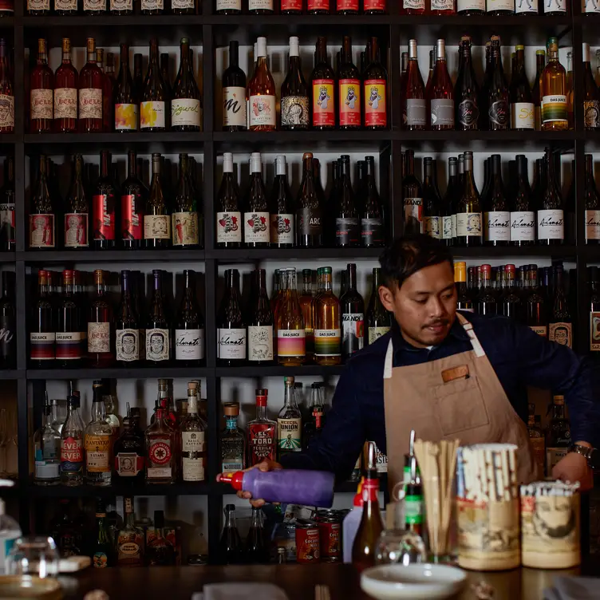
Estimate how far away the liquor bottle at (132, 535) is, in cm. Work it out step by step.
Endpoints: (132, 497), (128, 565)
Actual size: about 20.0 cm
Size in the image = sqrt((132 - 128)^2 + (565 - 497)^2) = 68 px
Focal length: about 810 px
Distance = focal length * actual size / size in the image = 810 * 20.0 / 68 = 238.2 cm
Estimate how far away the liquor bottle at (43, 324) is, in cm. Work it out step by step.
Endpoints: (42, 269), (42, 367)
Actual size: about 28.8 cm
Size in the image = 367 - 269 = 98 px
Distance = focal length * actual size / size in the image = 810 * 28.8 / 98 = 238.0 cm
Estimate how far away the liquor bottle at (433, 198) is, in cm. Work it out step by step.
Endpoints: (430, 157), (433, 237)
Actual size: about 25.8 cm
Size in the image = sqrt((433 - 430)^2 + (237 - 157)^2) = 80 px
Distance = focal length * actual size / size in the image = 810 * 25.8 / 80 = 261.2 cm
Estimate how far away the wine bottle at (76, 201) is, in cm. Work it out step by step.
Endpoints: (77, 154), (76, 248)
Actual size: about 28.2 cm
Size in the image = sqrt((77 - 76)^2 + (248 - 154)^2) = 94 px
Distance = focal length * actual size / size in the image = 810 * 28.2 / 94 = 243.0 cm
